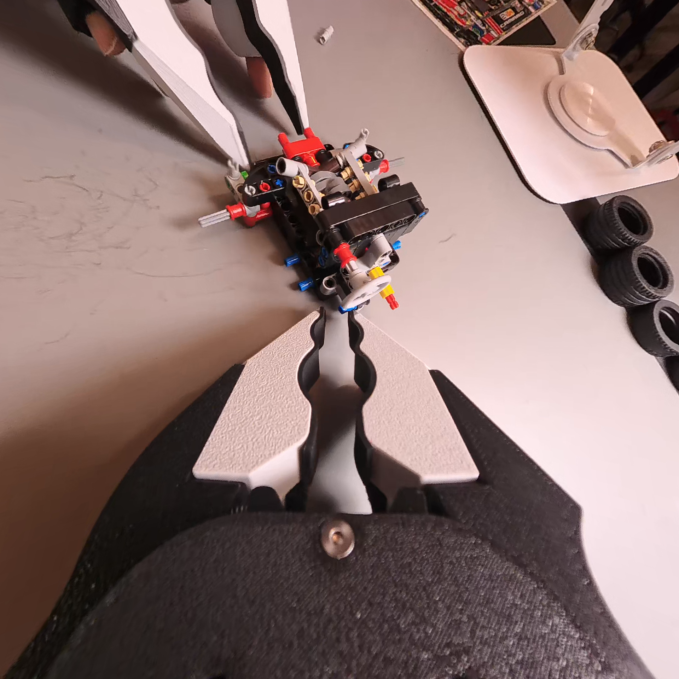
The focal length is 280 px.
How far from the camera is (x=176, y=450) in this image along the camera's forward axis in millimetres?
68

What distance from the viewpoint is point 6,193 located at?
136 millimetres

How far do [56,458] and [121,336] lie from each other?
2.13 inches

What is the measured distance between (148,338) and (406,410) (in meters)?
0.125

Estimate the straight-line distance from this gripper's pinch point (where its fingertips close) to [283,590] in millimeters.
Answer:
121

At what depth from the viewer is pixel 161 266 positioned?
14.6 centimetres

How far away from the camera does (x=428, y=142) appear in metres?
0.218

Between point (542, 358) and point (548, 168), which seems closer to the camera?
point (542, 358)

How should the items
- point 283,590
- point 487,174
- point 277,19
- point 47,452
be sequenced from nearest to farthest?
point 283,590 → point 47,452 → point 277,19 → point 487,174

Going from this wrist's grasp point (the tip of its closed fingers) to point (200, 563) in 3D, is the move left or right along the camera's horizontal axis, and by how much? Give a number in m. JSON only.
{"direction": "left", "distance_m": 0.023}

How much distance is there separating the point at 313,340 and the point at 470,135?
0.772 feet

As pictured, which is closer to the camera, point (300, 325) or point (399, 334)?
point (300, 325)

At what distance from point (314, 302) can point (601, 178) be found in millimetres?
294

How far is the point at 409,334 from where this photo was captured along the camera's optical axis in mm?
172

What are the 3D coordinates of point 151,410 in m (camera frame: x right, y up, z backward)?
(-0.085, -0.032, -0.128)

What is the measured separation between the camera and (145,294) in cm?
14.0

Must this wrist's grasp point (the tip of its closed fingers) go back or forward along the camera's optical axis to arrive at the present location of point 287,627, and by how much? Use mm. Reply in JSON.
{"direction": "back", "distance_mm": 112}

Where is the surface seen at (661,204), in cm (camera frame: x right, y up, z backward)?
(31.2, 13.1, -27.6)

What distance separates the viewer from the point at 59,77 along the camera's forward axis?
6.17 inches

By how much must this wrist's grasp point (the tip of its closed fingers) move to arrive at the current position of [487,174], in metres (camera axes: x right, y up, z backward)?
(0.117, 0.116, -0.073)

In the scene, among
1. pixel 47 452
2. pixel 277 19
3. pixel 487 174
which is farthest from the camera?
pixel 487 174

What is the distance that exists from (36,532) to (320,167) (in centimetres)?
19.5

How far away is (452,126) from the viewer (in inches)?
9.03

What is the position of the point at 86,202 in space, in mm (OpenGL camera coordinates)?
(-128, 70, -144)

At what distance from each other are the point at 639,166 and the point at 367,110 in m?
0.270

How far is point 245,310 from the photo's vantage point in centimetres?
15.1

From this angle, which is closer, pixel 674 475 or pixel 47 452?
pixel 47 452
